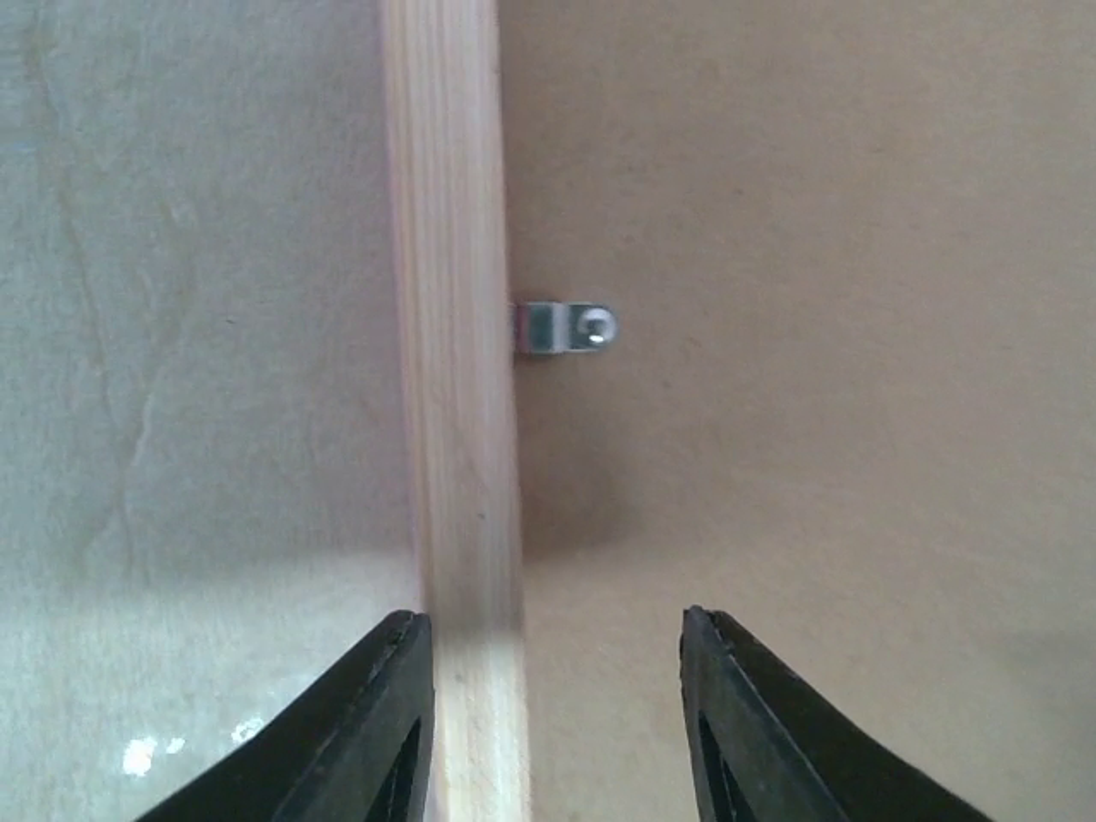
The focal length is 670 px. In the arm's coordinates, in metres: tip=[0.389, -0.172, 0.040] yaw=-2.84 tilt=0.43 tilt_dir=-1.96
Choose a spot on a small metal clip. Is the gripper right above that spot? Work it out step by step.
Small metal clip: at (545, 326)
Spot straight below the gripper: (521, 587)
Gap right in the image ≈ 0.003 m
Gap up in the image ≈ 0.046 m
Image right, in the arm's axes = (cos(yaw), sin(yaw)) = (cos(-2.84), sin(-2.84)) = (-0.955, -0.297)
Image up, in the arm's axes = (-sin(yaw), cos(yaw)) = (0.297, -0.955)
Move = gap right × image right + gap up × image up = 0.003 × (-0.955, -0.297) + 0.046 × (0.297, -0.955) = (0.011, -0.045) m
New position = tip + move = (0.389, -0.172) + (0.011, -0.045) = (0.400, -0.217) m
Distance to move = √(0.011² + (-0.045)²) = 0.046 m
Lined up (within 0.02 m)? 0.046 ≥ 0.02, so no
